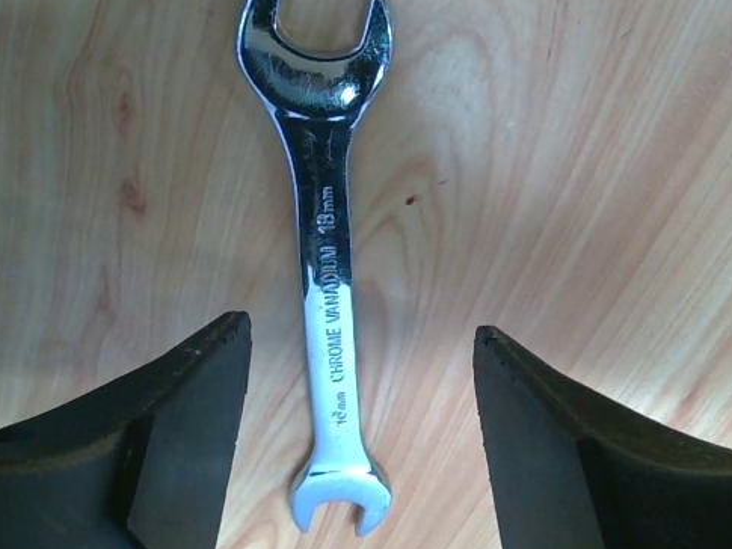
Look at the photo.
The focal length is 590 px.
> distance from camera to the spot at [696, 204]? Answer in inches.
6.6 inches
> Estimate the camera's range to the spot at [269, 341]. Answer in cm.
16.8 centimetres
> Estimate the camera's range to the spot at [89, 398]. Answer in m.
0.091 metres
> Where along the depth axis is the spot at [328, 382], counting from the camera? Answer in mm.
171 millimetres
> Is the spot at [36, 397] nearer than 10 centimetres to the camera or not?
no
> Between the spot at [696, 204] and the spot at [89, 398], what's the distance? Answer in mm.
161 millimetres
